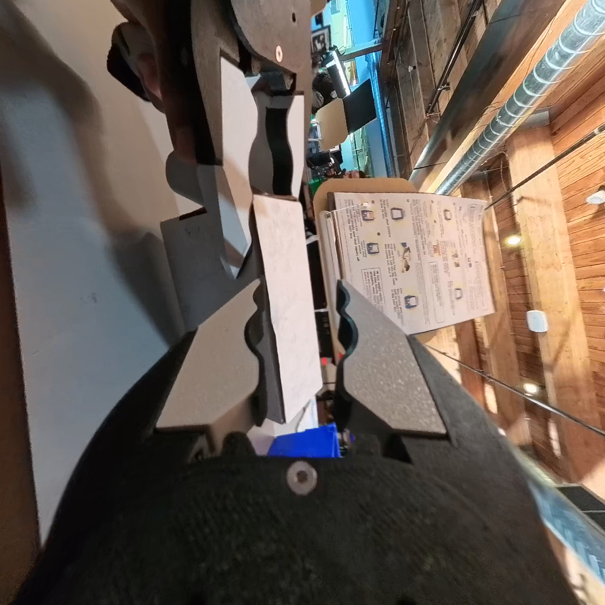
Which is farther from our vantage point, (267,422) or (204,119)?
(267,422)

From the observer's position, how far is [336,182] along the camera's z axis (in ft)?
1.565

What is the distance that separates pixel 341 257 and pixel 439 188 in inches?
181.70

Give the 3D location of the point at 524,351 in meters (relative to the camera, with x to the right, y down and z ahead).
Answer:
(3.391, 0.753, 3.878)

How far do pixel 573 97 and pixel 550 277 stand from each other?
1.834 meters

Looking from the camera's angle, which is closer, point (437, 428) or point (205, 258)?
point (437, 428)

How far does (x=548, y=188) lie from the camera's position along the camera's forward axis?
2.899 m

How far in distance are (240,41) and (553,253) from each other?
4.040 meters

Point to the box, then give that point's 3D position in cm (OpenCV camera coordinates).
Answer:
[288, 294], at (-1.0, -0.5, 17.2)

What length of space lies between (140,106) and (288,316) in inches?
8.78

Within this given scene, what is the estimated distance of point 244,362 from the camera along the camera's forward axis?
0.080 metres

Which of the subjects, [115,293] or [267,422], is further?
[267,422]

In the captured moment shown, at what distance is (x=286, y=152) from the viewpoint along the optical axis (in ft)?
0.565

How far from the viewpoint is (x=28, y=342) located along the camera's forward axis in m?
0.117

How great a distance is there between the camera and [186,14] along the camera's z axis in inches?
3.62

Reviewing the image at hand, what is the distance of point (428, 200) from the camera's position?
0.537 m

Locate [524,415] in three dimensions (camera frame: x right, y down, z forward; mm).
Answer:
(3517, 1787, 4028)

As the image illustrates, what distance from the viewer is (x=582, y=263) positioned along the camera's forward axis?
9.027 feet
